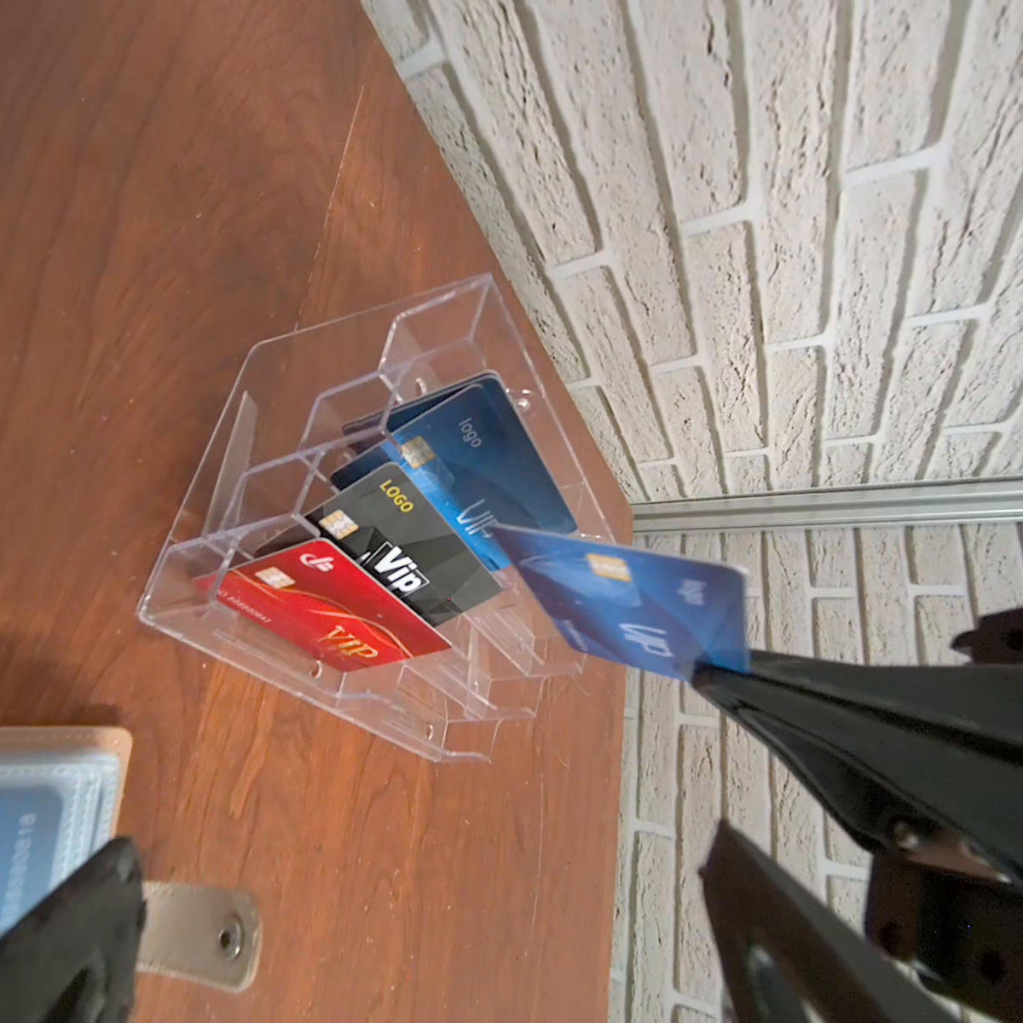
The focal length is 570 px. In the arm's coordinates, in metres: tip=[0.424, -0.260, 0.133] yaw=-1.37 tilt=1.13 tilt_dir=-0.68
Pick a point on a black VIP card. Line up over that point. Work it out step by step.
Black VIP card: pixel (381, 520)
Spot straight below the gripper: (113, 774)
Offset right in the image: about 0.061 m
Offset up in the image: about 0.065 m
Image right, in the arm's axes = (cos(yaw), sin(yaw)) = (cos(-1.37), sin(-1.37)) = (0.199, -0.980)
Image up, in the arm's axes = (-sin(yaw), cos(yaw)) = (0.980, 0.199)
Move = offset right * image right + offset up * image up = 0.061 * (0.199, -0.980) + 0.065 * (0.980, 0.199) = (0.076, -0.047) m
Target = tip + move = (0.424, -0.260) + (0.076, -0.047) = (0.500, -0.307) m
Distance to move = sqrt(0.076^2 + (-0.047)^2) = 0.089 m
Lined up already (within 0.02 m)? 0.089 >= 0.02, so no
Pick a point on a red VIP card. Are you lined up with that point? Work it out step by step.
Red VIP card: pixel (301, 591)
Spot straight below the gripper: (113, 774)
Offset right in the image: about 0.056 m
Offset up in the image: about 0.044 m
Image right, in the arm's axes = (cos(yaw), sin(yaw)) = (cos(-1.37), sin(-1.37)) = (0.199, -0.980)
Image up, in the arm's axes = (-sin(yaw), cos(yaw)) = (0.980, 0.199)
Move = offset right * image right + offset up * image up = 0.056 * (0.199, -0.980) + 0.044 * (0.980, 0.199) = (0.054, -0.046) m
Target = tip + move = (0.424, -0.260) + (0.054, -0.046) = (0.478, -0.306) m
Distance to move = sqrt(0.054^2 + (-0.046)^2) = 0.071 m
Lined up (within 0.02 m)? 0.071 >= 0.02, so no
